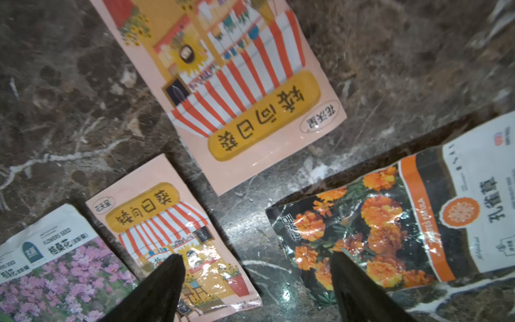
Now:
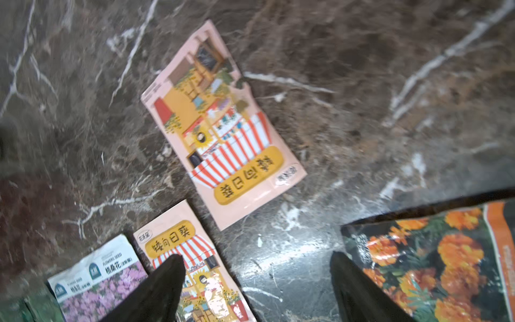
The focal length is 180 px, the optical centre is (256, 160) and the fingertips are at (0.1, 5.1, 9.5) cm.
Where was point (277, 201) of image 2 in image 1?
[300, 155]
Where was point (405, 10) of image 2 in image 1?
out of view
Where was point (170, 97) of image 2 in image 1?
out of view
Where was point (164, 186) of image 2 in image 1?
[128, 135]
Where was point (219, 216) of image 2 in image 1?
[215, 177]
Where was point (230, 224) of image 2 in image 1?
[231, 188]
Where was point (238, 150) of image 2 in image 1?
[250, 77]
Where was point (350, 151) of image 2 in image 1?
[414, 84]
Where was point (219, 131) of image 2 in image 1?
[218, 43]
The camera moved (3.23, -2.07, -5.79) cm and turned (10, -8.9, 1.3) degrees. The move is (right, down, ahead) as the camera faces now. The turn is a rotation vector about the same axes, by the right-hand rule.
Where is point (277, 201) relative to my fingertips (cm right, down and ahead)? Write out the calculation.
In image 1: (300, 155)
Lens distortion: small
Without the rotation = (300, 155) rotated by (-10, 8.9, -1.3) degrees = (332, 186)
Parallax in x = 332 - 277 = 55 px
Pixels from centre = 332 - 256 = 76 px
Depth = (focal length × move right - pixels from centre × move ahead) / parallax = (180 × 3.23 - 76 × (-5.79)) / 55 = (581.4 - (-440.04)) / 55 = 1021.44 / 55 = 18.6 cm
Right of the camera ≈ 2.2 cm
Down from the camera ≈ 3.9 cm
From the fingertips = (right, down, depth) - fingertips = (2.2, 3.9, 18.6) - (0.1, 5.1, 9.5) = (2.1, -1.2, 9.1) cm
Between the fingers? no
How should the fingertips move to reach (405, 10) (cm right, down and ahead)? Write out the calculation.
In image 1: out of view, so can't triangulate
Estimated depth ≈ 13.5 cm
Right of the camera ≈ 11.2 cm
Down from the camera ≈ -10.5 cm
From the fingertips = (right, down, depth) - fingertips = (11.2, -10.5, 13.5) - (0.1, 5.1, 9.5) = (11.1, -15.6, 4.0) cm
Between the fingers? no
